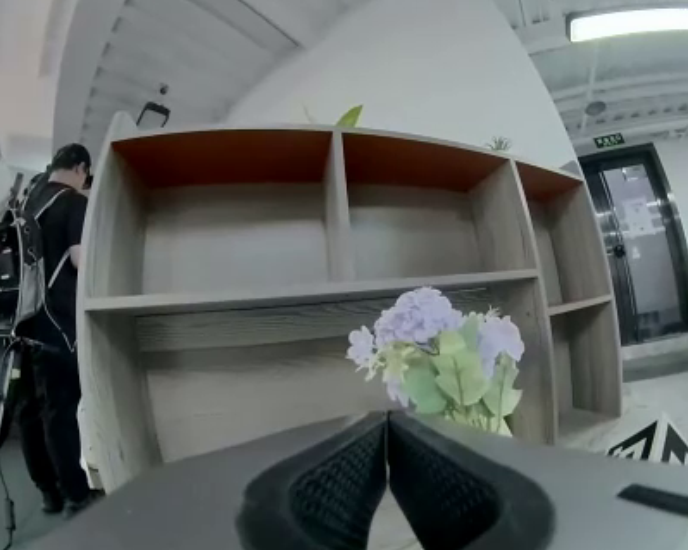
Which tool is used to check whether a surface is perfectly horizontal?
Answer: A spirit level
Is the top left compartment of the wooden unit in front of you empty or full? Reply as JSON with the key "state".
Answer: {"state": "empty"}
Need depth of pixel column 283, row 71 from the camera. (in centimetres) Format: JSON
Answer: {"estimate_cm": 148.3}
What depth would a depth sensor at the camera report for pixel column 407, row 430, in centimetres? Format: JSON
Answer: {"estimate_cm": 8.8}
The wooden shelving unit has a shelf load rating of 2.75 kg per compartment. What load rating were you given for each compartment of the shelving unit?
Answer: 2.75 kg
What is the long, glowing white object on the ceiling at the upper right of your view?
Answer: It is a ceiling light.
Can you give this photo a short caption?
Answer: Purple flowers before a wooden shelf
